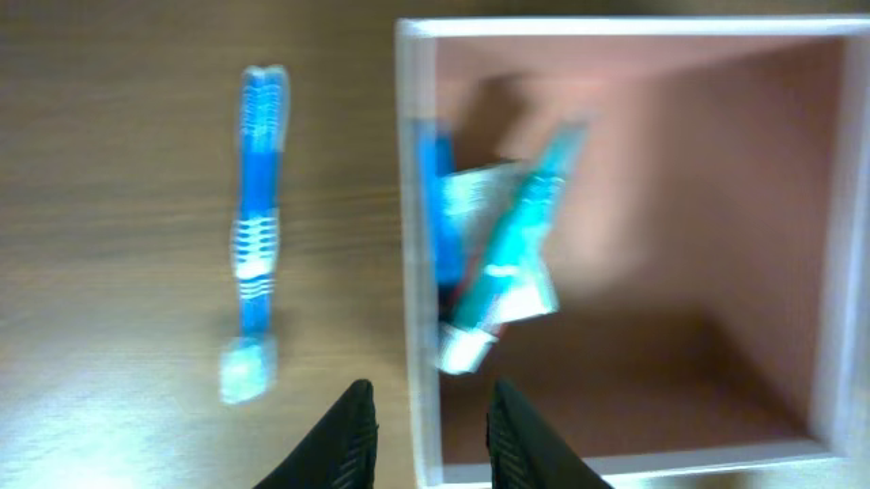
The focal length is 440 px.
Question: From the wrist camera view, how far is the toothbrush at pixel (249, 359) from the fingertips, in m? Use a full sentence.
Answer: Right now, the toothbrush at pixel (249, 359) is 0.201 m from the gripper tips.

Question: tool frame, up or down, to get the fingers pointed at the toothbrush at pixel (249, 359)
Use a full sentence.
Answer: To aim directly at the toothbrush at pixel (249, 359), the end effector must shift, in its own frame, down.

